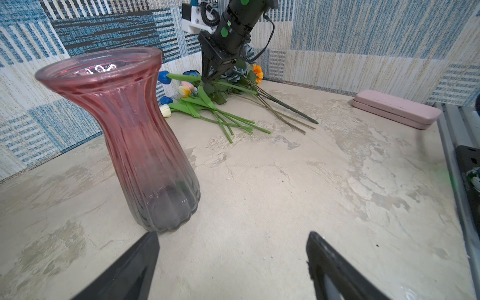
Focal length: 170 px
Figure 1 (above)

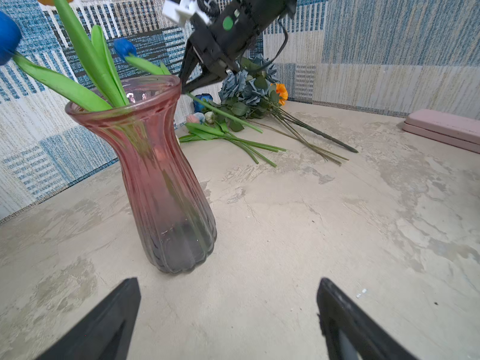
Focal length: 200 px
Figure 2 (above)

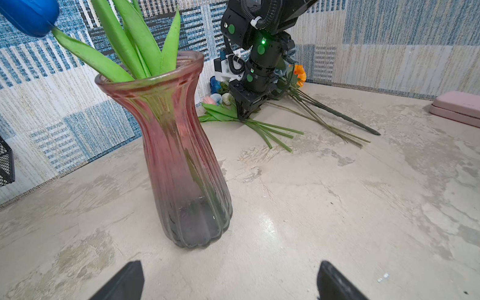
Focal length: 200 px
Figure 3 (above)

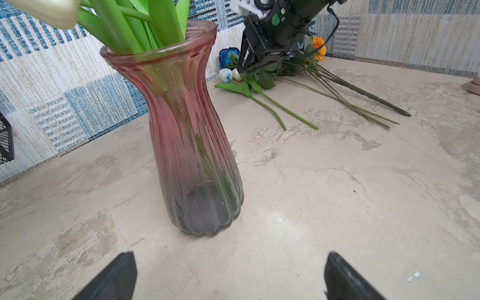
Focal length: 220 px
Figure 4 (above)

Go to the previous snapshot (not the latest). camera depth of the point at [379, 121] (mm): 470
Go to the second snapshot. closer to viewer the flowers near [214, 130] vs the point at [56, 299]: point at [56, 299]
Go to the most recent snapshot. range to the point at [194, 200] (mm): 248
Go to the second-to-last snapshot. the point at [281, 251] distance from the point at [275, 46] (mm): 323
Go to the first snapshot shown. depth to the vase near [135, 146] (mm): 175
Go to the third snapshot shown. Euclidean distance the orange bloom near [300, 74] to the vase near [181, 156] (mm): 575
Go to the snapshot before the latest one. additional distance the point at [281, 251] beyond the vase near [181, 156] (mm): 51
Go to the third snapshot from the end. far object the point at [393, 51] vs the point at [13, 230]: point at [393, 51]
